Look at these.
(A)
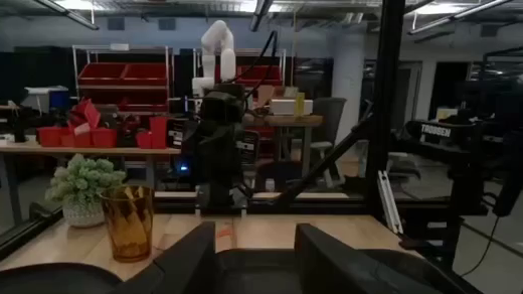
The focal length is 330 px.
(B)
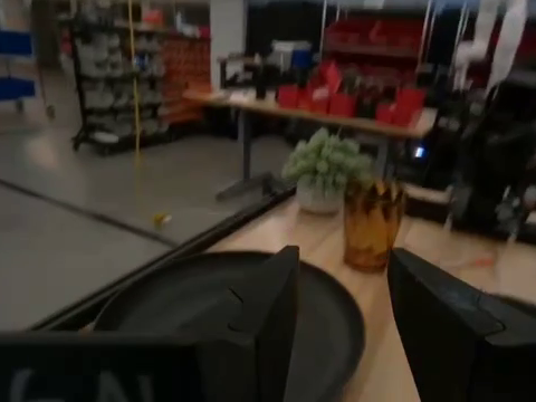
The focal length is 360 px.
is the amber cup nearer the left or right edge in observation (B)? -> right
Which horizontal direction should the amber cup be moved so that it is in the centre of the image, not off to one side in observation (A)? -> right
